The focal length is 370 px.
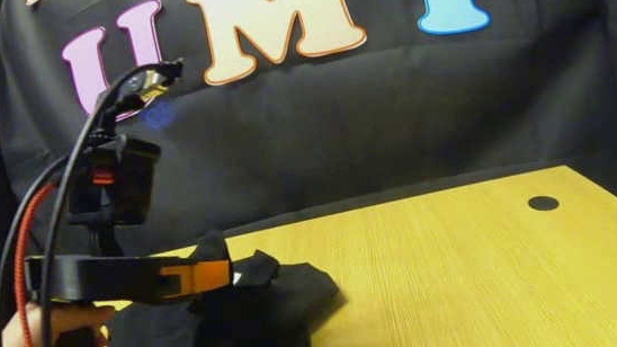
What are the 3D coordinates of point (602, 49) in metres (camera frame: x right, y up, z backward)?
(0.687, 0.417, -0.673)

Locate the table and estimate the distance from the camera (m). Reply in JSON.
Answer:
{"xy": [520, 300], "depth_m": 0.320}

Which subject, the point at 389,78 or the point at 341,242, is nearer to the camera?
the point at 341,242

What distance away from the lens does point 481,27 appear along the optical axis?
69.7 centimetres

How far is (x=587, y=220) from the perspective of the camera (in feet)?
1.385

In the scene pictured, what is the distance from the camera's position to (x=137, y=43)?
2.481ft

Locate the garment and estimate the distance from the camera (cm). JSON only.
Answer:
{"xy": [250, 322], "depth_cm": 38.8}

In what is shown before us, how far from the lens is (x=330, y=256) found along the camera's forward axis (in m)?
0.535

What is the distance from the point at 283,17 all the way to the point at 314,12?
65 mm

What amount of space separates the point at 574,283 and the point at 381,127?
536 millimetres

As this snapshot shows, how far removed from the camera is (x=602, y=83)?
696mm

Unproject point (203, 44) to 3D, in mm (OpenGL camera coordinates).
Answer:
(-236, 329, -751)

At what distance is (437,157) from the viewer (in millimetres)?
786

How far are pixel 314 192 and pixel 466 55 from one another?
1.554 ft

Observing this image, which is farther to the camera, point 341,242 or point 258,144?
point 258,144

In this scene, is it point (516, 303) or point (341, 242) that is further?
point (341, 242)

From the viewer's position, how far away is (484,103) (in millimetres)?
746

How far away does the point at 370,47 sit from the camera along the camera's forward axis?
731mm

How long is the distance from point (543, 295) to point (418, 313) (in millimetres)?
141
